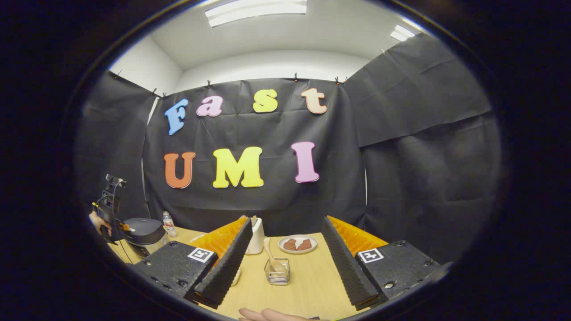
Need the farther of the point at 407,140 and the point at 319,222 from the camera.
A. the point at 407,140
B. the point at 319,222
Answer: B
Need the farther of the point at 309,102 and the point at 184,152 from the camera.
A. the point at 184,152
B. the point at 309,102
Answer: B
Need the farther of the point at 299,54 and the point at 274,224 from the camera.
A. the point at 299,54
B. the point at 274,224
Answer: A
What is the depth value of the point at 289,206?
A. 196.8 centimeters
B. 285.3 centimeters
C. 135.7 centimeters
D. 93.6 centimeters
Answer: D
Q: distance between the point at 309,102 and the point at 289,206?
A. 204.9 centimeters
B. 93.7 centimeters
C. 448.3 centimeters
Answer: B
